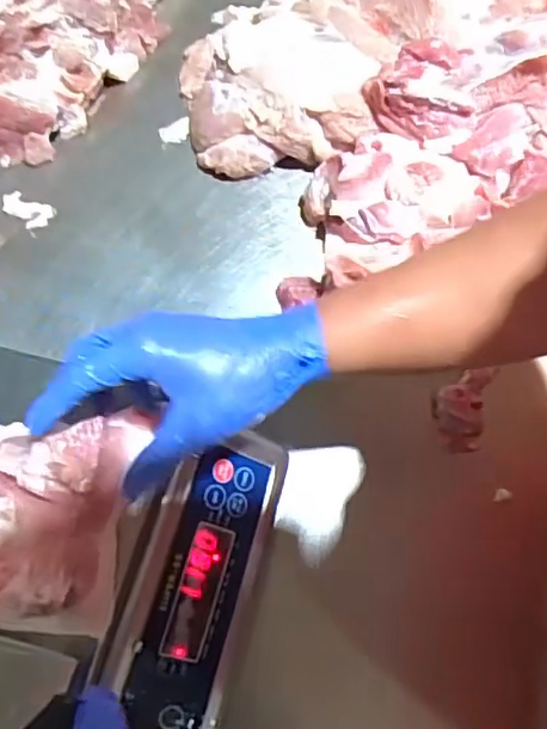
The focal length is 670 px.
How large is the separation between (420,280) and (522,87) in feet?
1.138

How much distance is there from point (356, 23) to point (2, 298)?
17.33 inches

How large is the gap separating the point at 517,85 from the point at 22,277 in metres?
0.509

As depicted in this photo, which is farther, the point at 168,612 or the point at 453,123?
the point at 453,123

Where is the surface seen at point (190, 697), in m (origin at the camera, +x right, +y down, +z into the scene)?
(-0.053, 0.216, 0.458)

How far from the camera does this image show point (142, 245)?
25.22 inches

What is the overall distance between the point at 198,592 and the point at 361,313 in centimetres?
22.8

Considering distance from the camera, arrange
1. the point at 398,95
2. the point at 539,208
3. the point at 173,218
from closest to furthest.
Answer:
the point at 539,208
the point at 398,95
the point at 173,218

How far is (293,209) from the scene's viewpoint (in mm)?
648

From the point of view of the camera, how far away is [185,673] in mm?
460

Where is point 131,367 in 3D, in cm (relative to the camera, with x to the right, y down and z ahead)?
(-7.9, 0.1, 37.9)

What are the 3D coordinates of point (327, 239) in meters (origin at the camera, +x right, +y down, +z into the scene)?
(0.050, -0.116, 0.610)

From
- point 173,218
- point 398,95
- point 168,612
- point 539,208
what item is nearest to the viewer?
point 539,208

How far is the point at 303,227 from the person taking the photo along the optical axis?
0.637 m

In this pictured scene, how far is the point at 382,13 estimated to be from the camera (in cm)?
65.4

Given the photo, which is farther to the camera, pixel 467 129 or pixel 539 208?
pixel 467 129

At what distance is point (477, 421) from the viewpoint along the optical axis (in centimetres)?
55.1

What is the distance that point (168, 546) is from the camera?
0.465 meters

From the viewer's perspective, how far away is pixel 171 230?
25.49 inches

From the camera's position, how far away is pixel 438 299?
377mm

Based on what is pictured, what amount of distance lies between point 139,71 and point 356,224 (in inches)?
12.44

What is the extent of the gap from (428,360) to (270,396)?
0.307 ft

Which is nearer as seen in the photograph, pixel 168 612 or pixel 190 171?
pixel 168 612
